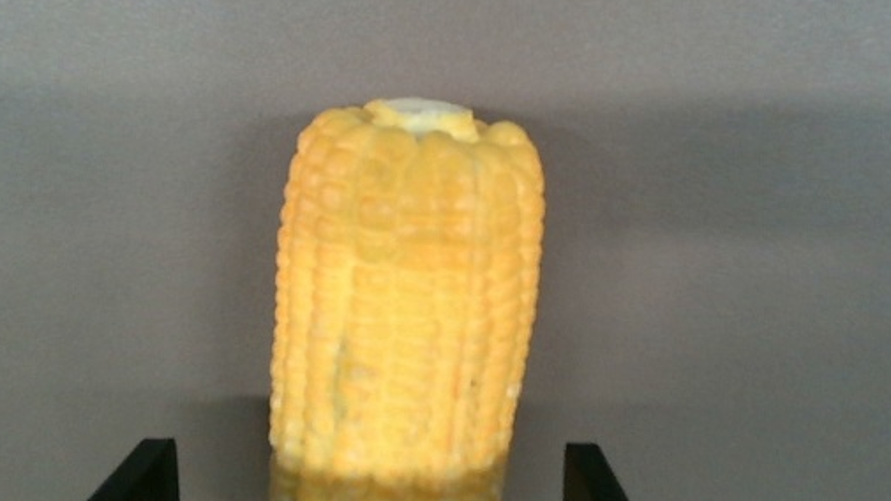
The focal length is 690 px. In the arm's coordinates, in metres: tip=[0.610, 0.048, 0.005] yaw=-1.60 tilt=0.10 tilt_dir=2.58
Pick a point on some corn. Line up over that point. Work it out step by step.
Corn: at (411, 217)
Spot straight below the gripper: (377, 461)
Gap right in the image ≈ 0.011 m
Gap up in the image ≈ 0.067 m
Image right, in the arm's axes = (cos(yaw), sin(yaw)) = (cos(-1.60), sin(-1.60)) = (-0.029, -1.000)
Image up, in the arm's axes = (-sin(yaw), cos(yaw)) = (1.000, -0.029)
Move = gap right × image right + gap up × image up = 0.011 × (-0.029, -1.000) + 0.067 × (1.000, -0.029) = (0.067, -0.013) m
Target = tip + move = (0.610, 0.048) + (0.067, -0.013) = (0.677, 0.035) m
Length of the move = √(0.067² + (-0.013)²) = 0.068 m
Lined up to begin with (within 0.02 m)? 0.068 ≥ 0.02, so no
